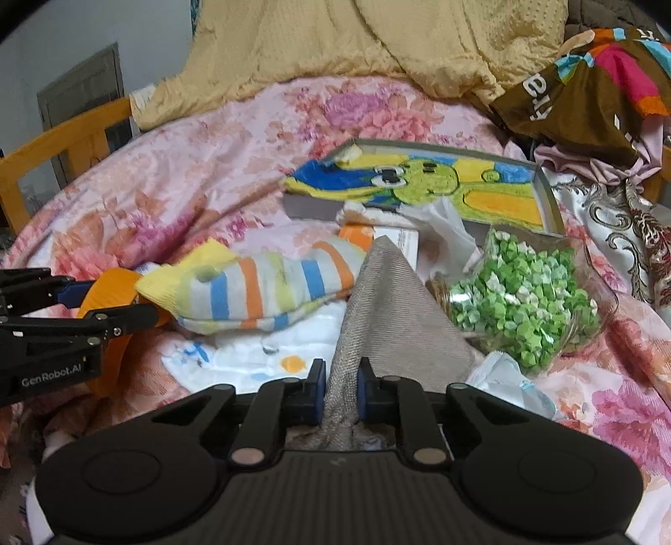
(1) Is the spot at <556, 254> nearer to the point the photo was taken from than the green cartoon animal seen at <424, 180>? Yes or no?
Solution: yes
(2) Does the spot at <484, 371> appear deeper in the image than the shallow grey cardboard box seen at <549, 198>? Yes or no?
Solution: no
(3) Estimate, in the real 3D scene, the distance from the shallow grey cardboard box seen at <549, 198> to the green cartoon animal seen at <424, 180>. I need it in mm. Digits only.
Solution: 198
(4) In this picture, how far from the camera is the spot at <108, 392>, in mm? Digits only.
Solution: 161
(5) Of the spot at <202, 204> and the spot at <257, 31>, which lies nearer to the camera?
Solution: spot at <202, 204>
